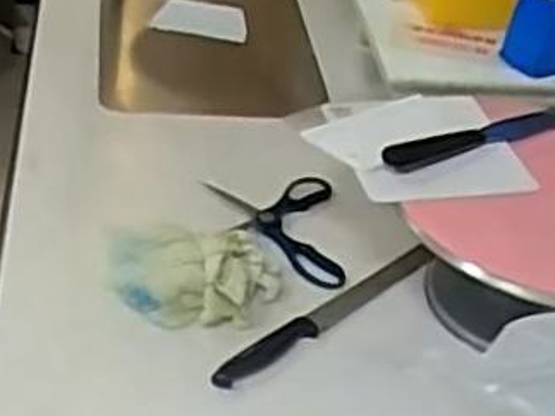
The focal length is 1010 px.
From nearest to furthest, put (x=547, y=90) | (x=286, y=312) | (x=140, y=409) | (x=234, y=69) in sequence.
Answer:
(x=140, y=409), (x=286, y=312), (x=547, y=90), (x=234, y=69)

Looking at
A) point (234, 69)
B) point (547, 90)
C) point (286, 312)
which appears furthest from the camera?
point (234, 69)

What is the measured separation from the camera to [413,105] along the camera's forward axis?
1.042 meters

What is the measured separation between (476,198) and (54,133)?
1.584ft

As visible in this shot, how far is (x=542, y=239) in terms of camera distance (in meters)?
1.023

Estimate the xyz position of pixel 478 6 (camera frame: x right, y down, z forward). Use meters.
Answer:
(0.226, -0.229, 1.173)

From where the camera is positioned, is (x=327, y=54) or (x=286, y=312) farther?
(x=327, y=54)

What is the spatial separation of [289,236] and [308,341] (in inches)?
5.73

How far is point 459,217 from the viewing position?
0.972m

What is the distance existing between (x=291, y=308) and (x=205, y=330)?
9.2 centimetres

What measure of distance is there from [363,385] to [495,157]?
0.257 meters

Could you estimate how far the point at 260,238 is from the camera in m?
1.039

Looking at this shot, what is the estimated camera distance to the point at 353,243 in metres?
1.095

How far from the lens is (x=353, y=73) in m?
1.349

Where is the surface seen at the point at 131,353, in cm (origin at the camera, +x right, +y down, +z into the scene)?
(-13.1, 13.0, 90.4)

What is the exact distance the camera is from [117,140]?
3.899 ft

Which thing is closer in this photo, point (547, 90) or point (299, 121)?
point (299, 121)

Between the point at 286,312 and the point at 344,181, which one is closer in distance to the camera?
the point at 286,312

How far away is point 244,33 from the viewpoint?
147.2cm

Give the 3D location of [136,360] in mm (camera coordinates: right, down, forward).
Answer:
(-126, 135, 899)

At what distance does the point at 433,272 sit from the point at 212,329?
24.6 cm

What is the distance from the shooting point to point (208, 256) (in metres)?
0.971

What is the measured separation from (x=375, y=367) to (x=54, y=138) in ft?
1.500
